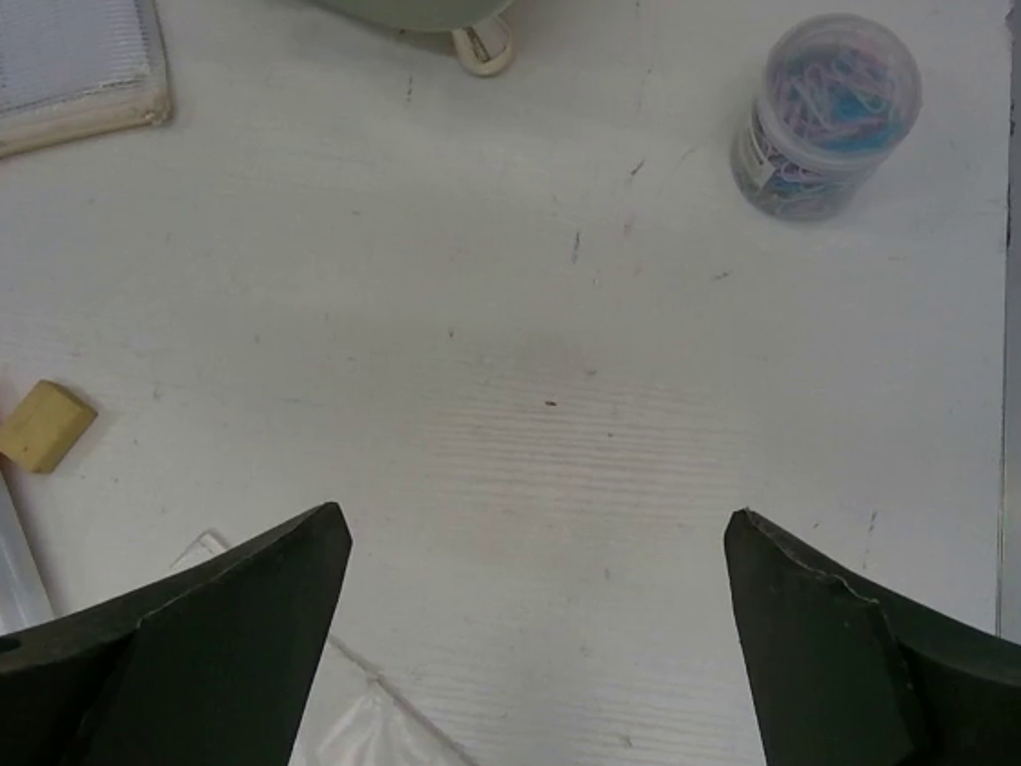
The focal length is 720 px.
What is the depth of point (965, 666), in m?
0.07
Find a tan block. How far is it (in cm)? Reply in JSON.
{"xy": [40, 432], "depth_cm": 28.4}
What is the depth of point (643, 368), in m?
0.30
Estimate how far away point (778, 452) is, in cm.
29.6
